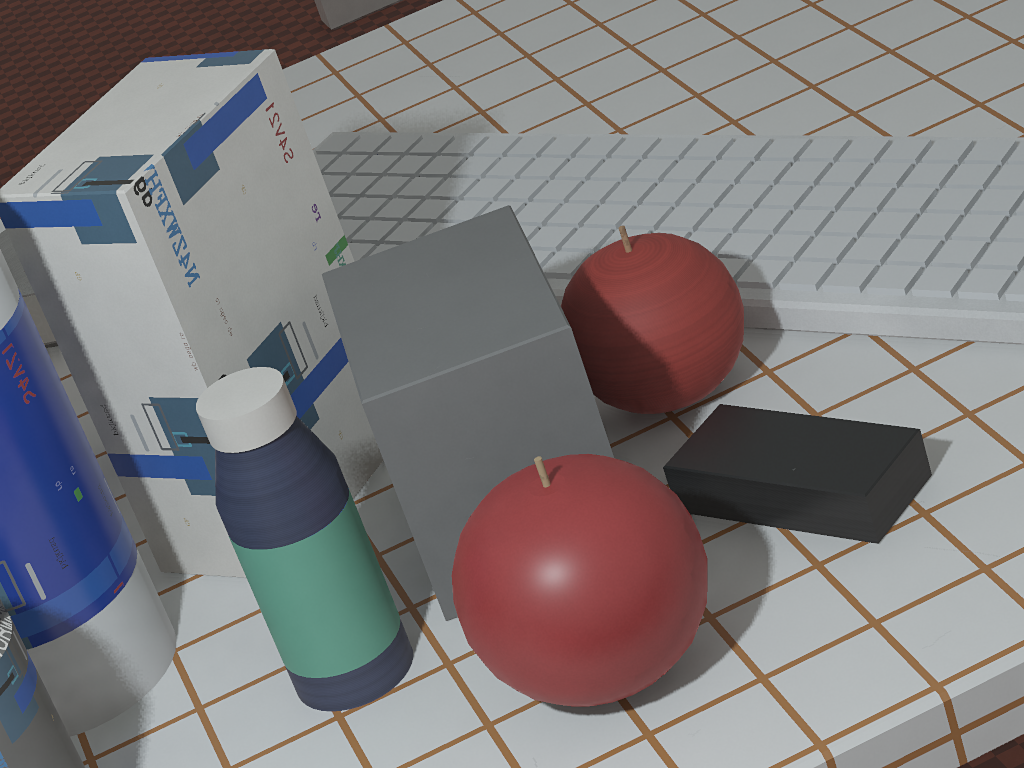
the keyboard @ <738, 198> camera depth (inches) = 41.3
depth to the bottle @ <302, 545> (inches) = 32.4
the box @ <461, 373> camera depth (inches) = 33.0
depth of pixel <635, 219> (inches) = 41.7
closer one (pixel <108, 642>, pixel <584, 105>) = pixel <108, 642>
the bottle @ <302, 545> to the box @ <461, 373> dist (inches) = 3.1
